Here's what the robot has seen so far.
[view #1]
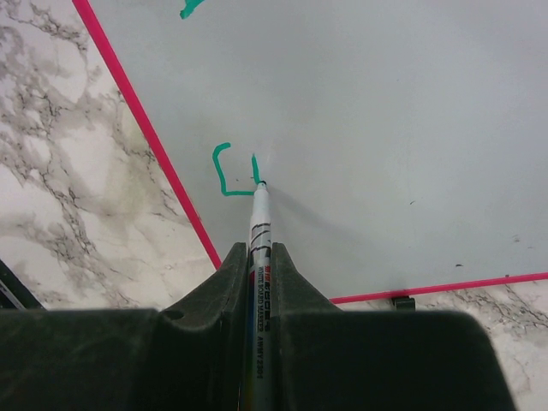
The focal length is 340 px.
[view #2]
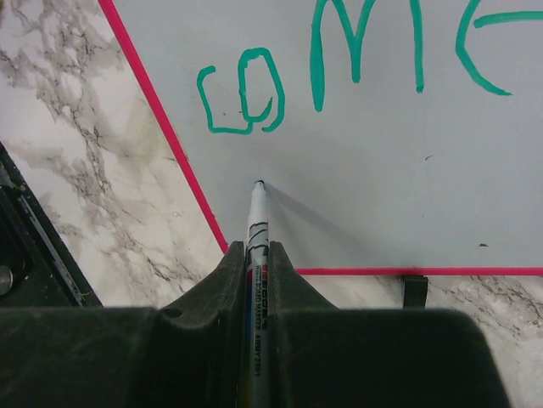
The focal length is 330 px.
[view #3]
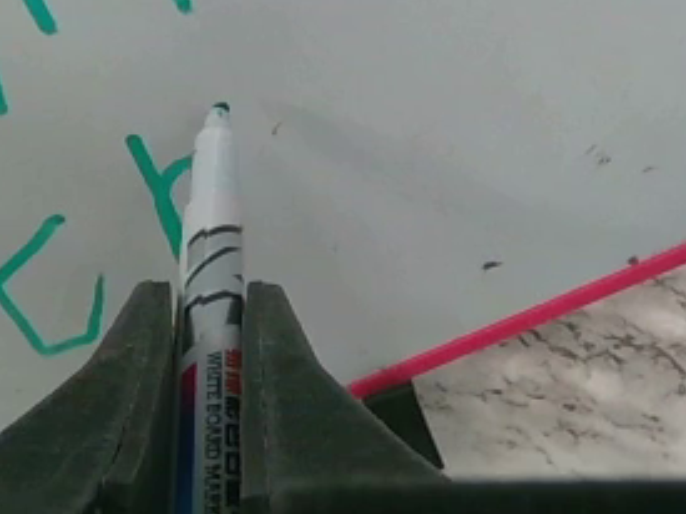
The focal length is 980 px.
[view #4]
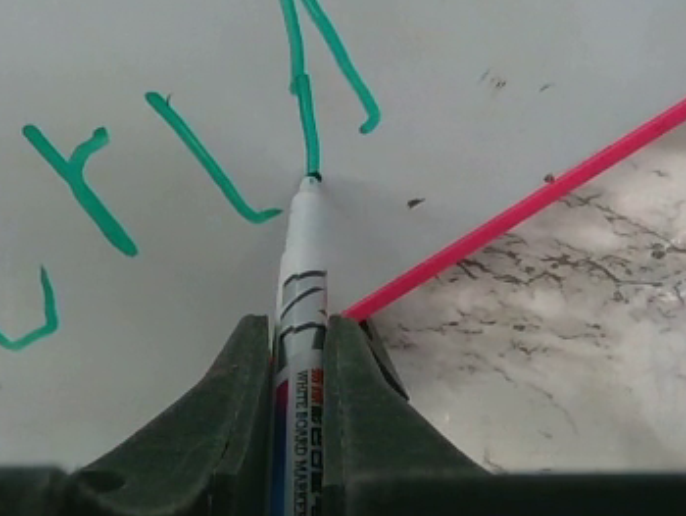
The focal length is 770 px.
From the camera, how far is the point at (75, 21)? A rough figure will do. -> 151 mm
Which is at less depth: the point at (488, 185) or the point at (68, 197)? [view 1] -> the point at (488, 185)
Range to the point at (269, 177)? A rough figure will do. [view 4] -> 184 mm
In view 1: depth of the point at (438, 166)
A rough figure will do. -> 177 mm
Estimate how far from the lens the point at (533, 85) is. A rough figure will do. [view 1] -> 150 mm
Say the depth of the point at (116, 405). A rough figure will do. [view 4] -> 218 mm
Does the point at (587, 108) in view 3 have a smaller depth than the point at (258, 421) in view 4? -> no
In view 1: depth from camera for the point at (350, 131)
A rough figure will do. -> 166 mm
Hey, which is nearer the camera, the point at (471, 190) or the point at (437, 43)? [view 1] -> the point at (437, 43)
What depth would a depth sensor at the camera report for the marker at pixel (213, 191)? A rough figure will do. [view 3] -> 160 mm
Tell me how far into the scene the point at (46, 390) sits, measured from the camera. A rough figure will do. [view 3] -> 243 mm
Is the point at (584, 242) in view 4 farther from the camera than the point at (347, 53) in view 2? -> yes
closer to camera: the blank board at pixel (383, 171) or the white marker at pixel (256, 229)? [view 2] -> the white marker
